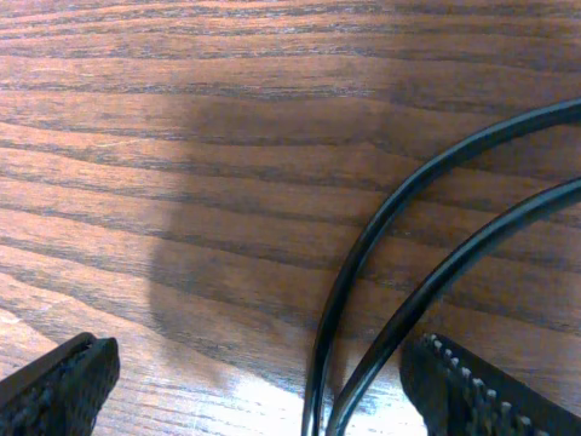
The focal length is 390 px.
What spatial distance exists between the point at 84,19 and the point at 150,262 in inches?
2.99

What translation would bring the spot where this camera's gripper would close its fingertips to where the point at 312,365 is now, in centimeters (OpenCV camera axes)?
(1.4, 0.5, 1.0)

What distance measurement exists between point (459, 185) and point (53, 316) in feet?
0.415

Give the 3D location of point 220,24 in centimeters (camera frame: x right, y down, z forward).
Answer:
(-1.9, -5.3, 10.6)

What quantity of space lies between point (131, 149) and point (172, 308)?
0.048 m

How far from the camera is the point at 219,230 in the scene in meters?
0.110

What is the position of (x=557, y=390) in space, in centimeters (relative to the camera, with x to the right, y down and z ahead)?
(6.2, 4.0, 9.5)

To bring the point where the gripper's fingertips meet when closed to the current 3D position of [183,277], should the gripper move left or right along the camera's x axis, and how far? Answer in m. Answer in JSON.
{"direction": "left", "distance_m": 0.023}

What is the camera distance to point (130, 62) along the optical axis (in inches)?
4.40

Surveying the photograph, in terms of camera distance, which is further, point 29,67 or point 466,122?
point 29,67

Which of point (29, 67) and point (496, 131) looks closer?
point (496, 131)

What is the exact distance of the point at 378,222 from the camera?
3.93 inches

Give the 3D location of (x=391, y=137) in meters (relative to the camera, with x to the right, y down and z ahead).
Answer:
(0.025, -0.020, 0.099)

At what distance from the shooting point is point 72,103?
11.6 cm

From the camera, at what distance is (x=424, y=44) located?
0.096 m

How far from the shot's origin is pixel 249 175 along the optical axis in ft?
0.350

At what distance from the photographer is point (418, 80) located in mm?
97

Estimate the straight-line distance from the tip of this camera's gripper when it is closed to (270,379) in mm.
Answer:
18

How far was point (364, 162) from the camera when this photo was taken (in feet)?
0.330

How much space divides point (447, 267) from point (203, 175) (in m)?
0.068

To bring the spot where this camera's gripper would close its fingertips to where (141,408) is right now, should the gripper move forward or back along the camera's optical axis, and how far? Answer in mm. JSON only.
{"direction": "forward", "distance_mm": 23}

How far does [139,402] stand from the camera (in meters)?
0.118

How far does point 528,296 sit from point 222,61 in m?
0.097

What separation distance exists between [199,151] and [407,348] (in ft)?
0.249
